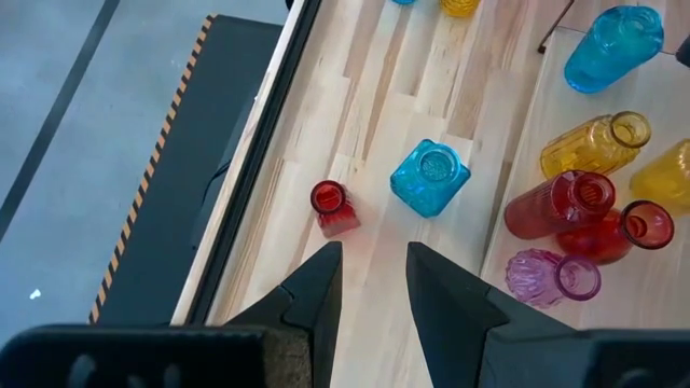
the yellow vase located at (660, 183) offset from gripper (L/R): right: 319 mm
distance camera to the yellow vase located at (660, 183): 364 mm
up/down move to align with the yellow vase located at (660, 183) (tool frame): down: 56 mm
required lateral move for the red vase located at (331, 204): left
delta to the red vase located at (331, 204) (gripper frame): left: 27 mm, down: 76 mm and forward: 244 mm
